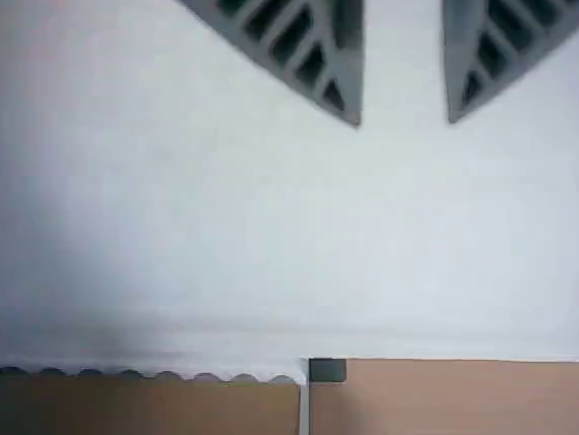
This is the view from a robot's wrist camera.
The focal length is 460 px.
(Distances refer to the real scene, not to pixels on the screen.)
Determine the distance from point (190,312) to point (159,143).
2.9 inches.

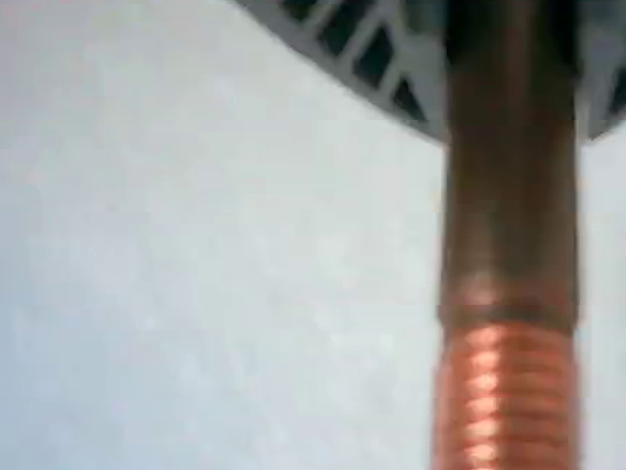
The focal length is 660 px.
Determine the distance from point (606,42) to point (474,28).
0.6 inches.

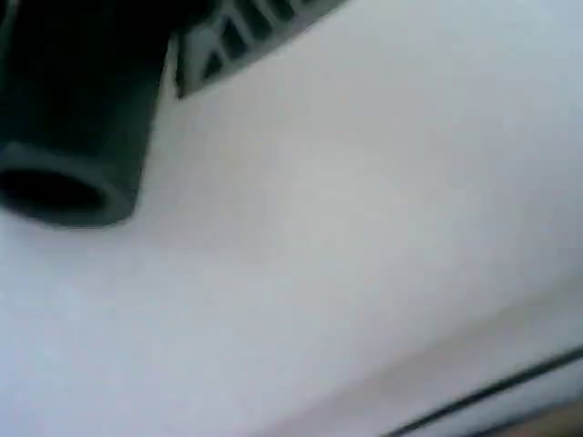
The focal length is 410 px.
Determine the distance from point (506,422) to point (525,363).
0.9 inches.

